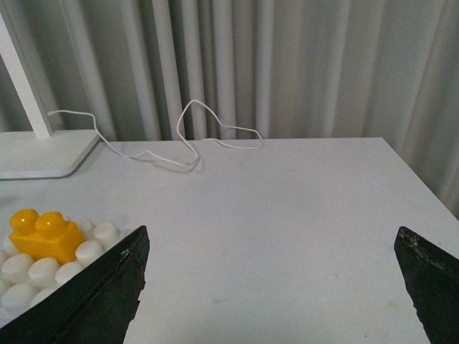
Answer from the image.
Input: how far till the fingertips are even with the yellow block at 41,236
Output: 0.152 metres.
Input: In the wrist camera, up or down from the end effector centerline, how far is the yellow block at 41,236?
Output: 0.146 metres down.
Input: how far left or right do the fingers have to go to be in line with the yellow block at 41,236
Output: 0.213 metres to the left.
